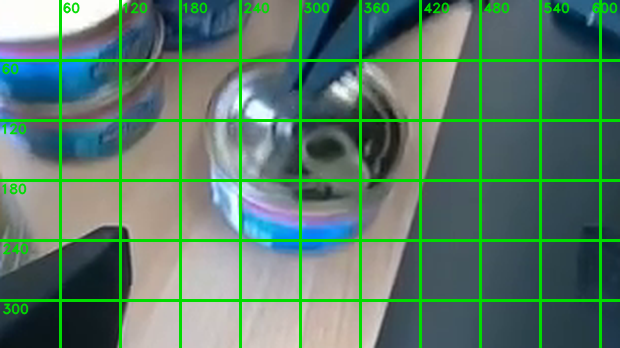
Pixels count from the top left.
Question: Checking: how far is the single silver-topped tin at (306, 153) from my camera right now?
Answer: 263 mm.

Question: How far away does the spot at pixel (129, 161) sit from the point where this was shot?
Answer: 302 mm.

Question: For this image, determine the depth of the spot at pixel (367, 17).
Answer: 230 mm.

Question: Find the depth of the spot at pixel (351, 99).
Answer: 278 mm.

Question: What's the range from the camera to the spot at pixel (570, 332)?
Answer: 429 mm.

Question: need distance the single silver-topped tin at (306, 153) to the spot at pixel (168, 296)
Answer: 81 mm.

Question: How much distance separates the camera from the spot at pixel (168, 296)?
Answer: 268 mm.

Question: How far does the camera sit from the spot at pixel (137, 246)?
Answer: 278 mm.

